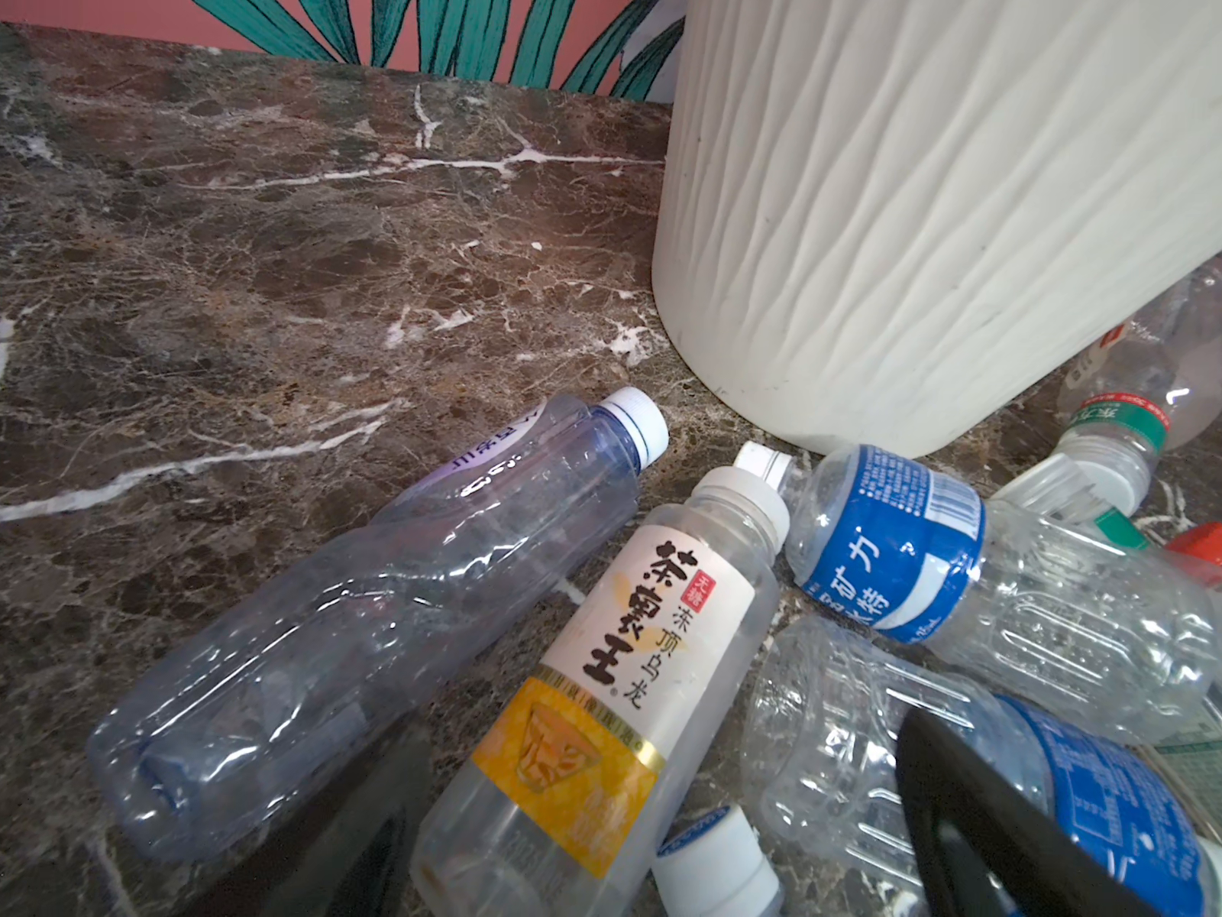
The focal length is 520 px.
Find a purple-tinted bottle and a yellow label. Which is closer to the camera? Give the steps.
Purple-tinted bottle: at (386, 602), depth ≈ 14.9 cm
Yellow label: at (571, 772), depth ≈ 12.8 cm
Comparison: 12.8 < 14.9
Answer: yellow label
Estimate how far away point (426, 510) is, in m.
0.163
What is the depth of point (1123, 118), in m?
0.128
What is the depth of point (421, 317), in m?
0.264
